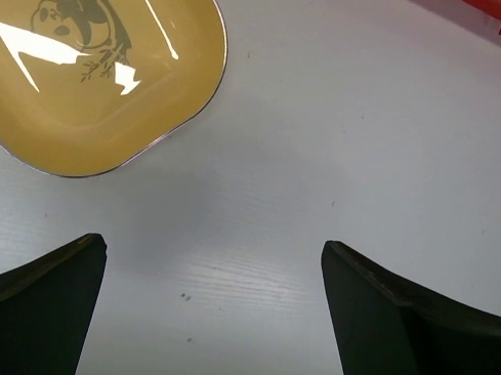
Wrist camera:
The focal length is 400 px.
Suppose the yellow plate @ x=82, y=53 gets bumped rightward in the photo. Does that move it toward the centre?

yes

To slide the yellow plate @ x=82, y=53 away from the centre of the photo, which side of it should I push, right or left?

right

